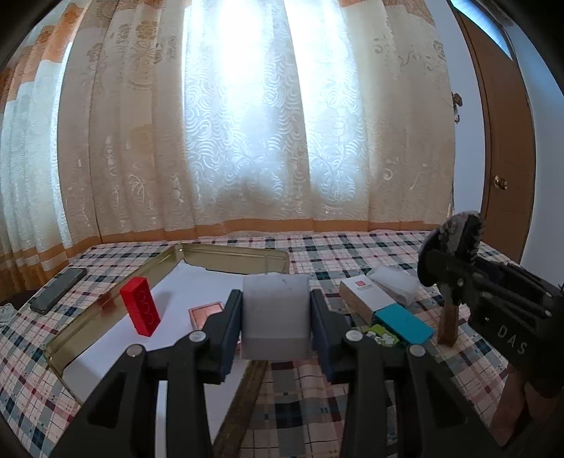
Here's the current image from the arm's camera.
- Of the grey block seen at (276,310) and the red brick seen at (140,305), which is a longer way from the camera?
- It would be the red brick.
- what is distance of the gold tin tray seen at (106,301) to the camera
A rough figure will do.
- Roughly 0.19 metres.
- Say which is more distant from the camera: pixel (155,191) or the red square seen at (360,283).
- I think pixel (155,191).
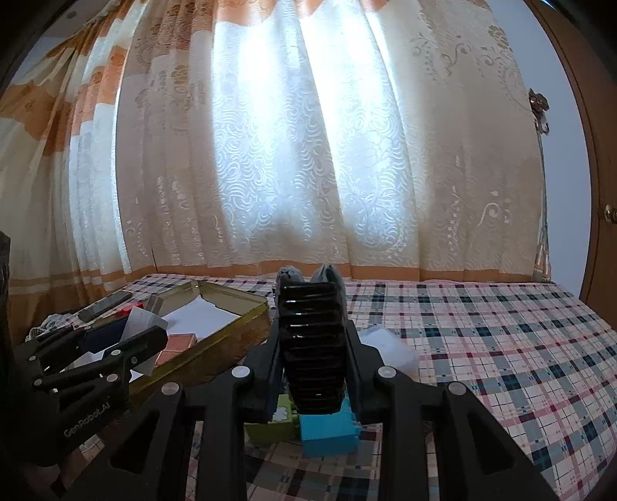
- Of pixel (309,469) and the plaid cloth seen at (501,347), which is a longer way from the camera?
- It would be the plaid cloth seen at (501,347).
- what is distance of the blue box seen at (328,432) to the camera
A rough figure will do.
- Roughly 0.14 metres.
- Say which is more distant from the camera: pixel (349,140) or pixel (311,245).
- I think pixel (311,245).
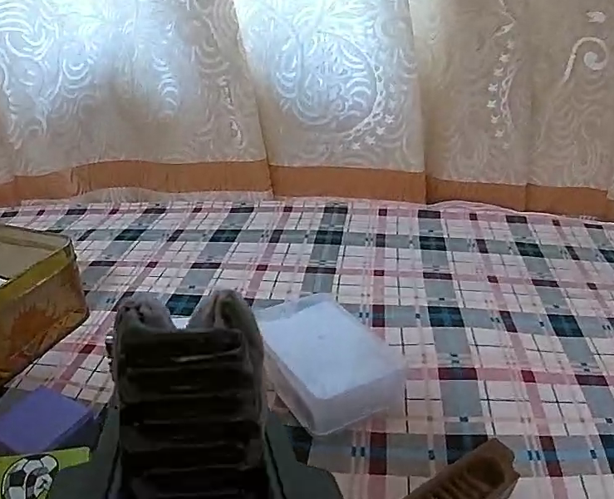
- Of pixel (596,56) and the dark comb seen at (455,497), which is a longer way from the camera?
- It would be pixel (596,56).
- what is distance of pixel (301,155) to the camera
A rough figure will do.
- Roughly 0.47 metres.
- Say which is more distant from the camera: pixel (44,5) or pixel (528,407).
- I think pixel (44,5).
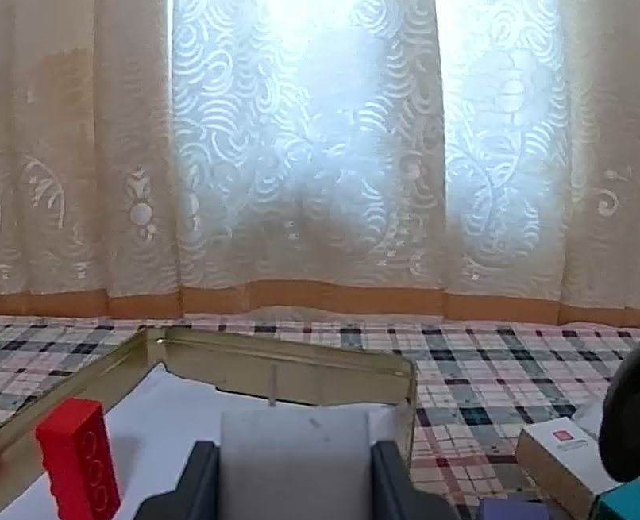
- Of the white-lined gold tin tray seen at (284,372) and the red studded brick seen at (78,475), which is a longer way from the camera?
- It would be the white-lined gold tin tray.
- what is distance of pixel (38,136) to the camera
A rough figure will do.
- Roughly 0.44 metres.
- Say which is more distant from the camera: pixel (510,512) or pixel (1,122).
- I think pixel (1,122).
